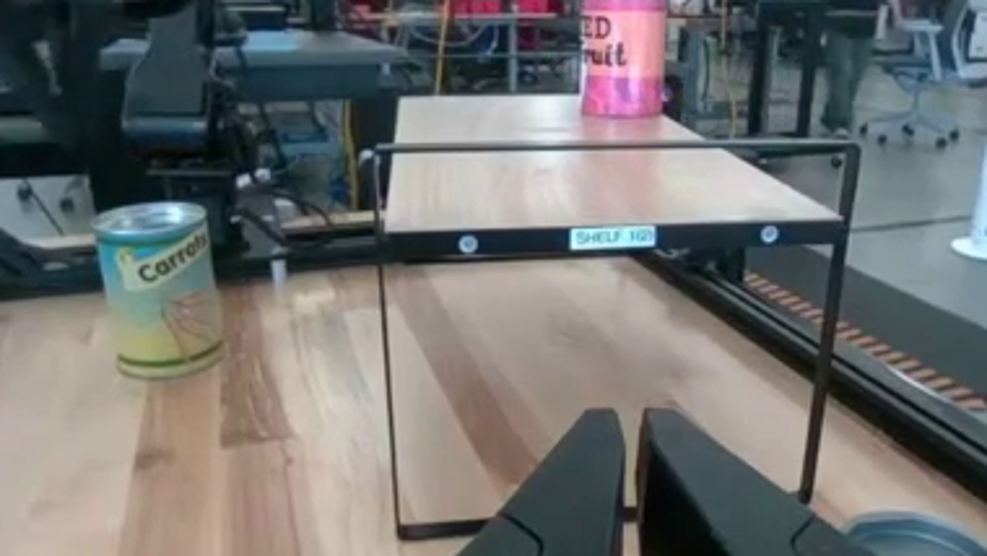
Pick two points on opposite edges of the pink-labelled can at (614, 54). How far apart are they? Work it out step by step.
Real size ≈ 5.4 cm
Edge pixels: (583, 54), (663, 54)
Size in the image = 663 - 583 = 80 px
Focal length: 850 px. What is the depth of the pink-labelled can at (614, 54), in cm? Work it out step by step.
Depth = focal length * real size / size in the image = 850 * 5.4 / 80 = 57.4 cm
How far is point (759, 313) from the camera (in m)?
0.617
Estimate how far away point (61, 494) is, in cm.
42.0
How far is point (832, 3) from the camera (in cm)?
402.6
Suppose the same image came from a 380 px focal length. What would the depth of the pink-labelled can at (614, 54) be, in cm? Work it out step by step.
Depth = focal length * real size / size in the image = 380 * 5.4 / 80 = 25.6 cm
